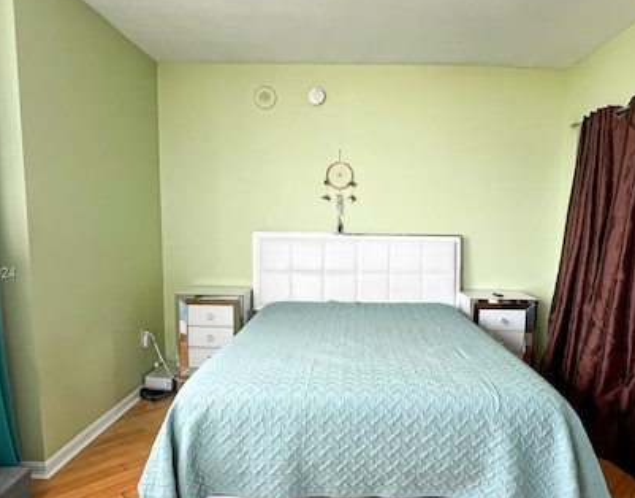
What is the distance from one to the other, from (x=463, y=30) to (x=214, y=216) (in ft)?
7.18

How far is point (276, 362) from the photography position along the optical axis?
1.83m

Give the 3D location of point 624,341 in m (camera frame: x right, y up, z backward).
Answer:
(1.68, -0.51, -2.29)

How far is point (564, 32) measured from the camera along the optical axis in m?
2.70

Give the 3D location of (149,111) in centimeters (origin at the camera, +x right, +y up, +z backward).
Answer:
(-126, 102, -333)

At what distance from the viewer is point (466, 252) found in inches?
135

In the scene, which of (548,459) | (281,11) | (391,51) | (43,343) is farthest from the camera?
(391,51)

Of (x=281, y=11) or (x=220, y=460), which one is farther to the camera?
(x=281, y=11)

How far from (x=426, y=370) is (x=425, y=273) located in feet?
5.53

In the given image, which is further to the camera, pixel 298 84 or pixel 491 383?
pixel 298 84

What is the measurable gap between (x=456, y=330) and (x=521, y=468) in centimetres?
103

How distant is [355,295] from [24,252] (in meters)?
2.16

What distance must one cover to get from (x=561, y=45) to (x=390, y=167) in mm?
1361

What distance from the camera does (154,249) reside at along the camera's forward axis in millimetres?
3405

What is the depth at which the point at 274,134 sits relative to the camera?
135 inches

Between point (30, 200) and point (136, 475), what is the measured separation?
145 centimetres

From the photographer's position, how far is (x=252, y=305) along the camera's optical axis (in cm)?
337

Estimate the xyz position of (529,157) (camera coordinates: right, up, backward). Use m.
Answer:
(1.67, 0.70, -3.40)

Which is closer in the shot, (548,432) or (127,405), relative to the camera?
(548,432)

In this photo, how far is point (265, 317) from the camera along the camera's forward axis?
274cm

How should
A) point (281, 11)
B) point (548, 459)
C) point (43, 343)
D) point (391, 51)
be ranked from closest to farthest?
point (548, 459) < point (43, 343) < point (281, 11) < point (391, 51)

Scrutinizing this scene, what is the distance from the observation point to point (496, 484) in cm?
144

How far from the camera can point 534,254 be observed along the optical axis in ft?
11.2
